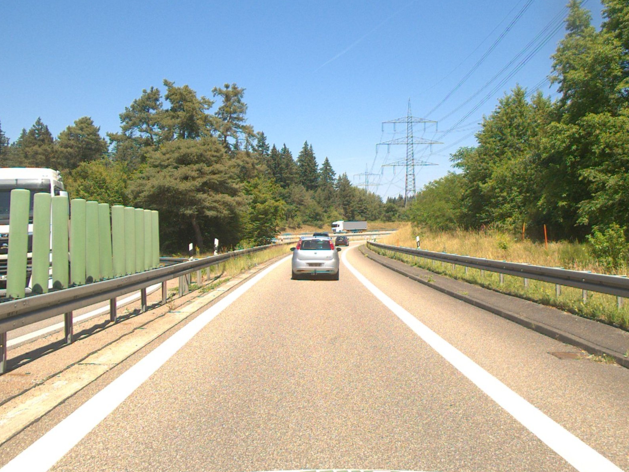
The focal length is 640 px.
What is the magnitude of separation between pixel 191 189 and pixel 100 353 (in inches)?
1494

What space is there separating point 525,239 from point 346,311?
21.4 m

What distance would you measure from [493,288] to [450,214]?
120 ft

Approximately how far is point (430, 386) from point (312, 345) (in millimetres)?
2671

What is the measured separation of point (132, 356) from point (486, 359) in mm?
4398

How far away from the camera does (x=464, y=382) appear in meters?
6.78

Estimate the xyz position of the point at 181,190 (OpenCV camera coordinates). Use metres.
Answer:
(-9.33, -3.02, 44.97)

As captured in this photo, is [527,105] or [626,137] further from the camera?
[527,105]

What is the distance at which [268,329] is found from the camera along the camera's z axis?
10.4 m

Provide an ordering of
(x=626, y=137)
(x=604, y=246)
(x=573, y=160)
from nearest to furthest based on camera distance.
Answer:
1. (x=604, y=246)
2. (x=626, y=137)
3. (x=573, y=160)

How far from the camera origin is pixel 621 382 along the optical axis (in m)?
6.85

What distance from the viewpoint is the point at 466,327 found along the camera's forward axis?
35.9ft

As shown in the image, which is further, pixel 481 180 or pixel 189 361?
pixel 481 180

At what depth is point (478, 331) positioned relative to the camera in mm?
10480

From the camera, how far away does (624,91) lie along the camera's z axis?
28540mm

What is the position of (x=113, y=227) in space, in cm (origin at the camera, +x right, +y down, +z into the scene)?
(-348, -14, 1116)

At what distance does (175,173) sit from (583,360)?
138 feet

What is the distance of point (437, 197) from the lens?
200 ft

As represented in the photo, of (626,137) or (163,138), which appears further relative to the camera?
(163,138)

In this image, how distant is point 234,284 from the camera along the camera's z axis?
19.6 meters

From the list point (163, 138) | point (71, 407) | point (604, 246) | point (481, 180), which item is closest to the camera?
point (71, 407)

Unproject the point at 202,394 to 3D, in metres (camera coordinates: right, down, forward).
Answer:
(-1.09, 1.46, 6.25)

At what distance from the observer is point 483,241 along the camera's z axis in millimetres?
34836
